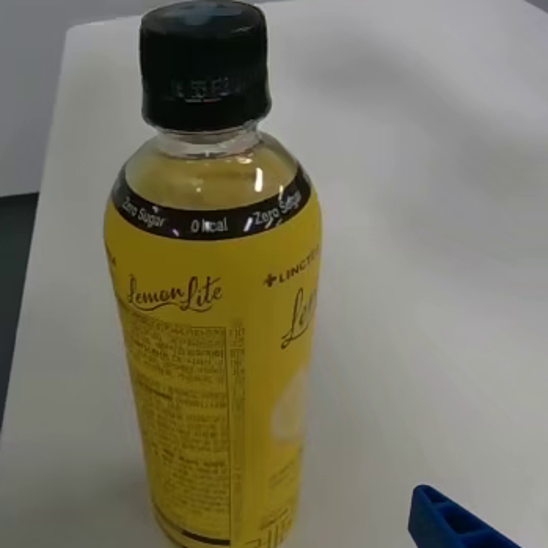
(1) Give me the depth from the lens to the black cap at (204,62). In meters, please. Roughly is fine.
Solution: 0.13 meters
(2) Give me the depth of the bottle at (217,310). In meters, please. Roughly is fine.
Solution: 0.16 meters
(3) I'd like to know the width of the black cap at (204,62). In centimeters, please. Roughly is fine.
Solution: 3 centimeters
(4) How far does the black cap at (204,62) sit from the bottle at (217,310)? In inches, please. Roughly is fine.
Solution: 2 inches
